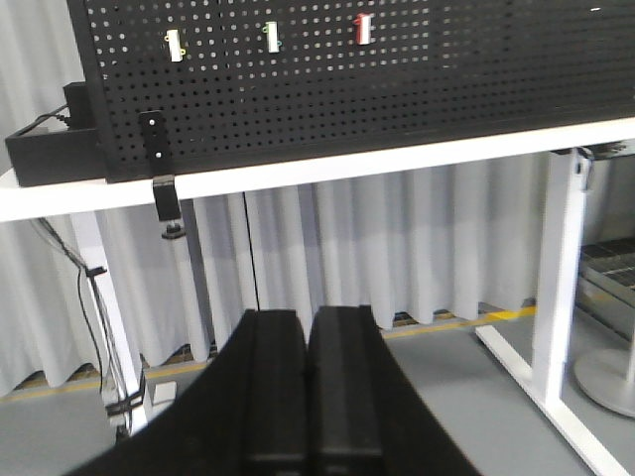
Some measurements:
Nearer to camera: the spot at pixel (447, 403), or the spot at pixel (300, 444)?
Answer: The spot at pixel (300, 444), by the look of it.
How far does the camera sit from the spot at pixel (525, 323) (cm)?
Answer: The spot at pixel (525, 323) sits about 168.9 centimetres away.
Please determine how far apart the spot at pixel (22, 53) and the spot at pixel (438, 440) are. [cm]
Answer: Looks like 145.8 centimetres.
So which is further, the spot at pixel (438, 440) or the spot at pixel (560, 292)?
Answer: That would be the spot at pixel (560, 292).
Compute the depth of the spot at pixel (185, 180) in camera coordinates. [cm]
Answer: 67.8 centimetres or so.
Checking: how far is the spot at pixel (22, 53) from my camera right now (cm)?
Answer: I'd estimate 124.6 centimetres.
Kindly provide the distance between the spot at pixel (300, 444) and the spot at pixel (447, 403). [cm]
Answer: They're about 144.2 centimetres apart.
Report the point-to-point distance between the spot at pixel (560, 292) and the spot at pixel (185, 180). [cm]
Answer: Around 95.9 centimetres, point to point.
